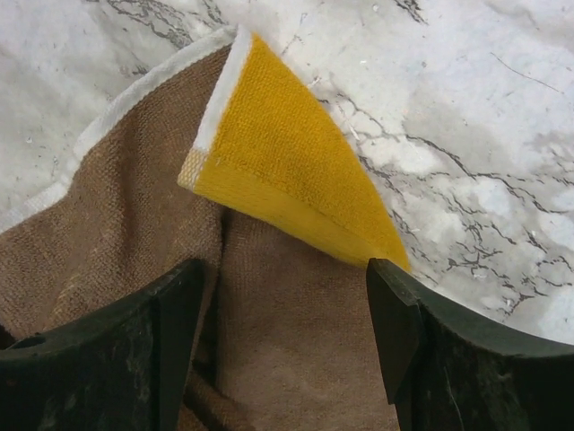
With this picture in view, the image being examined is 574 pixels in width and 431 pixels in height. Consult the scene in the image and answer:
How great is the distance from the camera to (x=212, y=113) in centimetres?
13.2

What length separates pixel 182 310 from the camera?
12.2 centimetres

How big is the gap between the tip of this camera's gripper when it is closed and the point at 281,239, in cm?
1.2

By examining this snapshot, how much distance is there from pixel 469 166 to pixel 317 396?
12.6cm

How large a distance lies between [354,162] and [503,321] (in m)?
0.110

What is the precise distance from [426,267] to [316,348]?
0.063 metres

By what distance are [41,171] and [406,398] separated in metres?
0.160

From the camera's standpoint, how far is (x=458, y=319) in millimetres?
84

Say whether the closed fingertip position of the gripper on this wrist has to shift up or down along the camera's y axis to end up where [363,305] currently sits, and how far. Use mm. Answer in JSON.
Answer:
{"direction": "down", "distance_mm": 21}

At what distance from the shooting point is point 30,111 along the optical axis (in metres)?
0.158

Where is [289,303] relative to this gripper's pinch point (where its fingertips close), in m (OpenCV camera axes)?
(0.002, 0.019, 0.019)

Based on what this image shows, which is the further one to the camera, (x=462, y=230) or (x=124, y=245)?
(x=462, y=230)

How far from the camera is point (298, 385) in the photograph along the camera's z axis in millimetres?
179

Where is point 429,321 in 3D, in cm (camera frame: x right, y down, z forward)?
(3.1, 2.3, 8.4)

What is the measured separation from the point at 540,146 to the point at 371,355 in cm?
12.1

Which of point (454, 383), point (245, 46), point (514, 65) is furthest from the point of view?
point (514, 65)

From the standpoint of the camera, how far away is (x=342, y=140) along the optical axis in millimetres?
155

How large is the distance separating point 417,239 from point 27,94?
0.173 meters

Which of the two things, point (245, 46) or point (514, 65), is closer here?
point (245, 46)

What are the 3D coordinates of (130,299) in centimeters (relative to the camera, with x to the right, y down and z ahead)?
(-4.1, 2.2, 10.4)

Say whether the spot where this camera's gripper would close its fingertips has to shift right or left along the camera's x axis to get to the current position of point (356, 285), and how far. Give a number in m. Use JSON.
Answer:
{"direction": "right", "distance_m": 0.031}

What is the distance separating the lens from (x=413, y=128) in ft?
0.538

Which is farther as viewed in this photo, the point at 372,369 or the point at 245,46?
the point at 372,369

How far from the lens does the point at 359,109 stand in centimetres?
16.2

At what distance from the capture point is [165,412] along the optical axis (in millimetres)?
106

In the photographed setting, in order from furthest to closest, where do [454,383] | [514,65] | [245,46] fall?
[514,65] > [245,46] > [454,383]

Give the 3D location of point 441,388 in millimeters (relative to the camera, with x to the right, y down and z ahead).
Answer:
(30, 33, 73)
